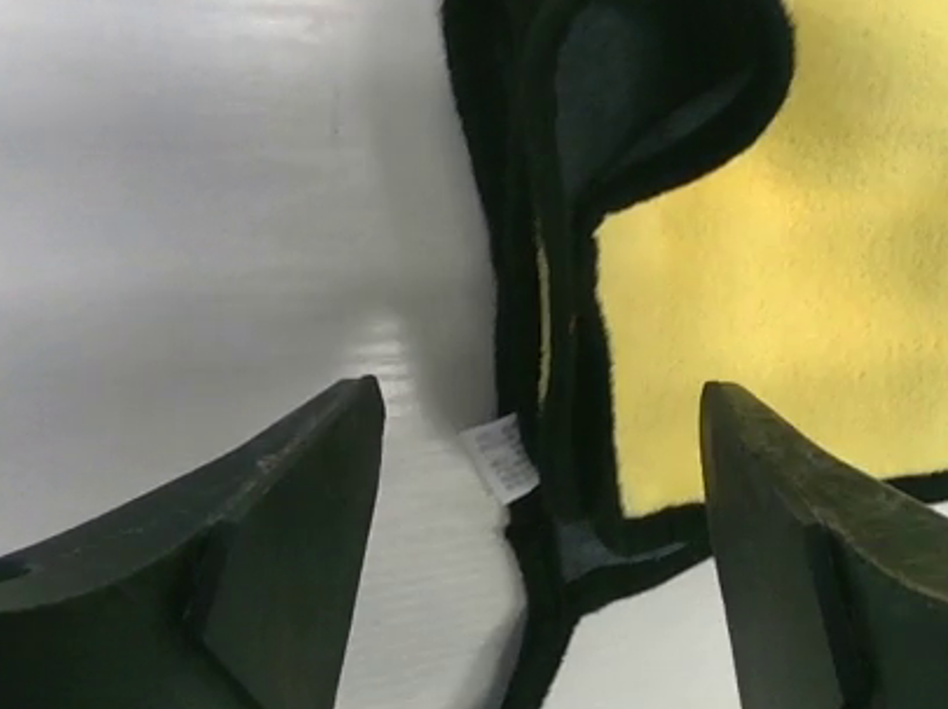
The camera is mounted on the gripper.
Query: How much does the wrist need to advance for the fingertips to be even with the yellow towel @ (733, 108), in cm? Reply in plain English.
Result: Ignoring sideways offset, the yellow towel @ (733, 108) is ahead of the fingertips along the approach axis by 4.6 centimetres.
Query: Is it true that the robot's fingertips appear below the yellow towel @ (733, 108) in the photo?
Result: Yes.
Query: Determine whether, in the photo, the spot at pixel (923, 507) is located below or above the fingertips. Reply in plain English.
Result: In the photo, the spot at pixel (923, 507) is below the fingertips.
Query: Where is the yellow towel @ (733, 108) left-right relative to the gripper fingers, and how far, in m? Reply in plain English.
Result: The side offset from the fingertips to the yellow towel @ (733, 108) works out to 0.034 metres to the right.
